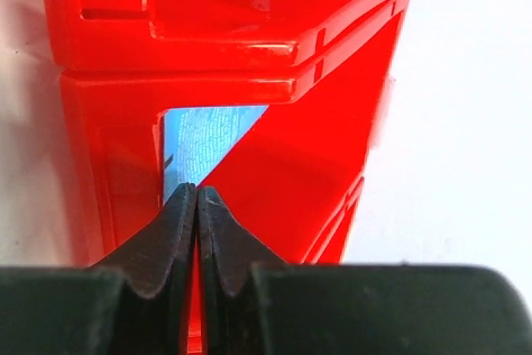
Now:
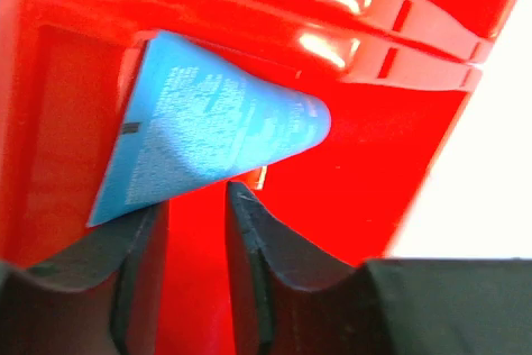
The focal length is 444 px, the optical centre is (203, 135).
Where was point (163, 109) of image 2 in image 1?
moved
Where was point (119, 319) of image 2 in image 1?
on the gripper
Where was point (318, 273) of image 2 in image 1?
on the gripper
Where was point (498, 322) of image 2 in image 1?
on the gripper
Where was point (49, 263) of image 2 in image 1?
on the gripper
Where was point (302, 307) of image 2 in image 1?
on the gripper
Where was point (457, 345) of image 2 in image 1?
on the gripper
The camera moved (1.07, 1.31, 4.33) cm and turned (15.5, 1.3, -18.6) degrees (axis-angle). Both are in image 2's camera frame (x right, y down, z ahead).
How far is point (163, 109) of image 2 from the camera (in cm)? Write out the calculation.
In image 1: it moved, so can't triangulate
Depth: about 10.8 cm
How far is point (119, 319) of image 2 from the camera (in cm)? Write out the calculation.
In image 1: it moves with the camera, so can't triangulate
Depth: about 6.8 cm
